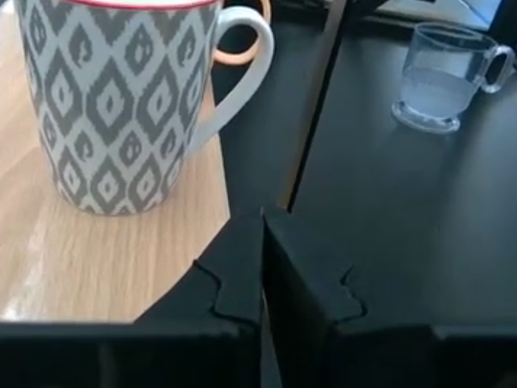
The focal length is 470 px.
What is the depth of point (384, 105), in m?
0.481
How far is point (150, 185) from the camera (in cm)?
22.3
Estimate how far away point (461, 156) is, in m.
0.414
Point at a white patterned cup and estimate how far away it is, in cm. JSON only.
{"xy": [125, 21], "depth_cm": 16.8}
